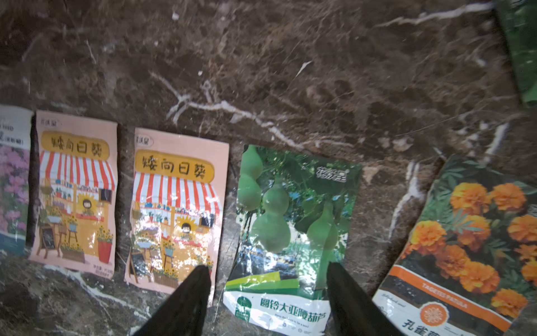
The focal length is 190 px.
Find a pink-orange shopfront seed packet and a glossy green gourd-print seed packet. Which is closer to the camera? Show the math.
Pink-orange shopfront seed packet: at (75, 228), depth ≈ 22.3 cm
Glossy green gourd-print seed packet: at (297, 190), depth ≈ 18.2 cm
Comparison: 18.2 < 22.3
Answer: glossy green gourd-print seed packet
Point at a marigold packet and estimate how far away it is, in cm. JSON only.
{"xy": [457, 286], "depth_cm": 17.1}
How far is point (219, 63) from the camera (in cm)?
18.4
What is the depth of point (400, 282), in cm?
17.7
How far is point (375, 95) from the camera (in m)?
0.17
